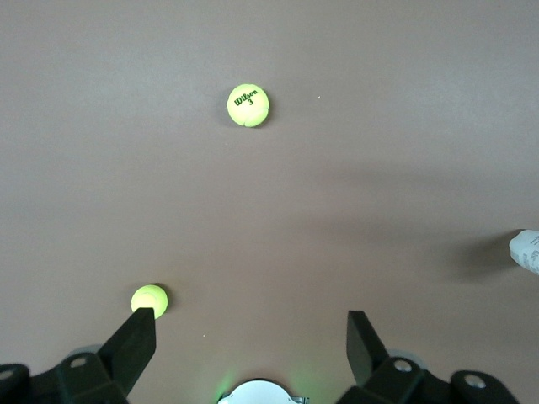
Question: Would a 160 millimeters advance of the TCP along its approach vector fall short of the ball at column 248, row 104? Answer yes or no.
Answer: yes

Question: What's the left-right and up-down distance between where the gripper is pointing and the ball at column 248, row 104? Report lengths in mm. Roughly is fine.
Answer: left 28 millimeters, up 190 millimeters

